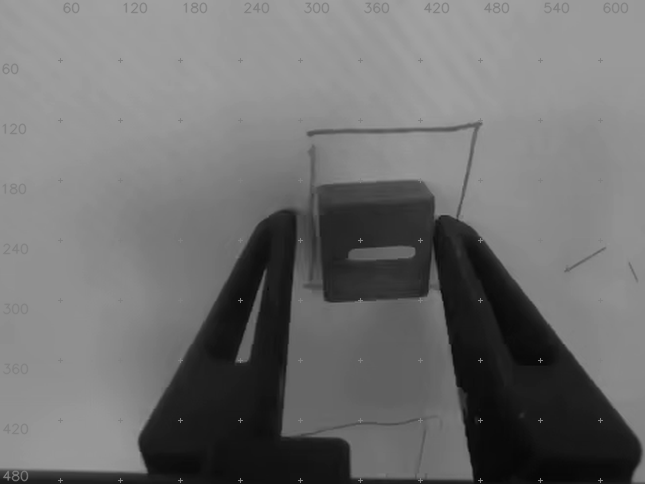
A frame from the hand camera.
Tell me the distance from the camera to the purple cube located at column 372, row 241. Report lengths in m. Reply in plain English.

About 0.131 meters from the camera.

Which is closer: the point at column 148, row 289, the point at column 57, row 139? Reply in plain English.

The point at column 57, row 139 is in front.

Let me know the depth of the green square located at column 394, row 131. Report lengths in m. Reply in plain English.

It's about 0.118 meters away.

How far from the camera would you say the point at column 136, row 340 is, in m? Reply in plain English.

It's roughly 0.145 meters from the lens.

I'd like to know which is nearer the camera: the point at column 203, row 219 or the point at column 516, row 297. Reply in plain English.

The closer one is the point at column 516, row 297.

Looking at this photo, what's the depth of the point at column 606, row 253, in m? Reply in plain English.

Roughly 0.138 meters.

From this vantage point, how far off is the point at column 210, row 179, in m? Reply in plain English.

The point at column 210, row 179 sits about 0.122 meters away.

